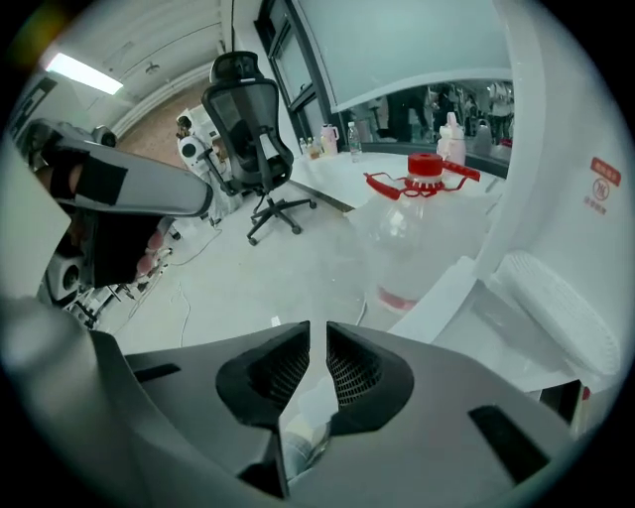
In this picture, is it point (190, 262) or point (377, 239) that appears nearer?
point (377, 239)

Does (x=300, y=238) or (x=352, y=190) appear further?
(x=300, y=238)

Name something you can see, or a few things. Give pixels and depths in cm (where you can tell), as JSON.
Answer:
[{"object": "clear water bottle", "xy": [402, 232]}, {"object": "office chair", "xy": [253, 120], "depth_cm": 67.5}]

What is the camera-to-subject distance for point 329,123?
106.7 centimetres

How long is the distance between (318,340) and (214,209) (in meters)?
2.394

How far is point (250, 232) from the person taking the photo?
1.154m

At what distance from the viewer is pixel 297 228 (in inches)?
42.11

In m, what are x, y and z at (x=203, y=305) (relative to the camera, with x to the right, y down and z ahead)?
(-0.745, 0.363, 0.822)

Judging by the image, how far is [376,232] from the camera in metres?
0.280

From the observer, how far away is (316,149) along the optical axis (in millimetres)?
1300

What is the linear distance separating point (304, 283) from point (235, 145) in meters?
0.887

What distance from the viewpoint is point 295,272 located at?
2.687ft

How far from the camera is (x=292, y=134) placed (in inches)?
69.39

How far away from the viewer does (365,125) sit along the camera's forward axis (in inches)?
38.15

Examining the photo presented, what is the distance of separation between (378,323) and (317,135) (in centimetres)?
210.5

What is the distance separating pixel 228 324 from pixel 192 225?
2.417 metres

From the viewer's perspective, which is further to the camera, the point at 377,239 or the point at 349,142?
the point at 349,142

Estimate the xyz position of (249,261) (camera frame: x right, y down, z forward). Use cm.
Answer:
(-48.5, 8.1, 102.9)
